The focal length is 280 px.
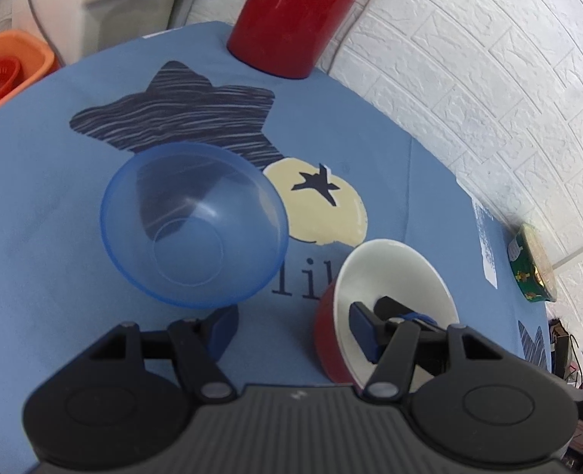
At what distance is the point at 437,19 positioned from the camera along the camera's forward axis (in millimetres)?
280

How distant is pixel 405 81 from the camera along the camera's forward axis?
1.223ft

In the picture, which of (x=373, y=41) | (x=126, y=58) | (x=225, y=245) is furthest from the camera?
(x=373, y=41)

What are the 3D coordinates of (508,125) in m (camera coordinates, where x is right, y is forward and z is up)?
(0.352, 0.337, 0.183)

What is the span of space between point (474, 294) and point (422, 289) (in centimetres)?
17.6

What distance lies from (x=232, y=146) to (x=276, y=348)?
0.165 m

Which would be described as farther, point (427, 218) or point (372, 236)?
point (427, 218)

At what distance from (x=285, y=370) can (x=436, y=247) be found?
22.6 cm

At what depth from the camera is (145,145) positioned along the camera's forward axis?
0.192m

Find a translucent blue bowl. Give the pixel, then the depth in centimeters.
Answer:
(193,229), 17.9 centimeters

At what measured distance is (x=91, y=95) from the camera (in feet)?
0.624

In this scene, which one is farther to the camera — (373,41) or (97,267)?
(373,41)

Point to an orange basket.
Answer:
(14, 68)

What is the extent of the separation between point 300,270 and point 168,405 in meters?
0.153

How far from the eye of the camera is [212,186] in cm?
17.6

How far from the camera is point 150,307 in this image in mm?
143

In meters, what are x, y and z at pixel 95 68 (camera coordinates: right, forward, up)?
(-0.209, 0.207, 0.177)

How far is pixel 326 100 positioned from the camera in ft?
1.157

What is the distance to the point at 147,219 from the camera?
0.543ft
